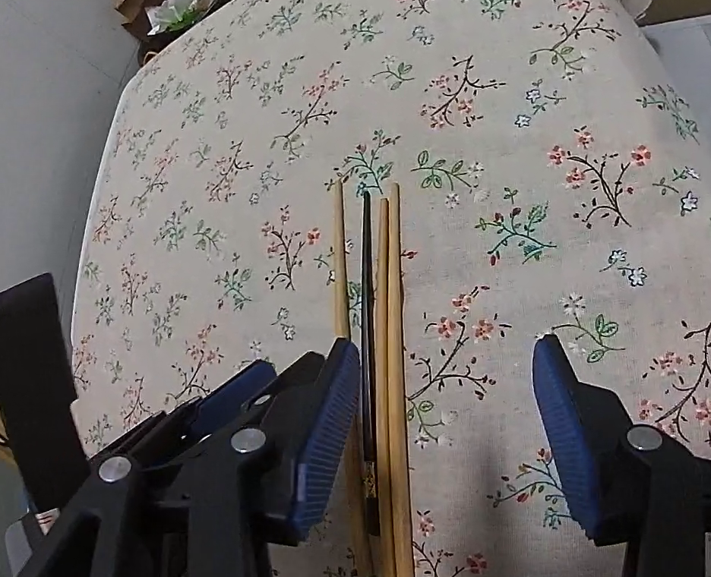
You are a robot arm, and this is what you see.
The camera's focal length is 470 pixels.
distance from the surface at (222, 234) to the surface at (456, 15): 9.4 inches
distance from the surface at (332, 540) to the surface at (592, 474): 8.5 inches
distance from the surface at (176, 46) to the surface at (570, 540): 25.3 inches
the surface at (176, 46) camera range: 20.6 inches
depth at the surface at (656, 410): 6.5 inches
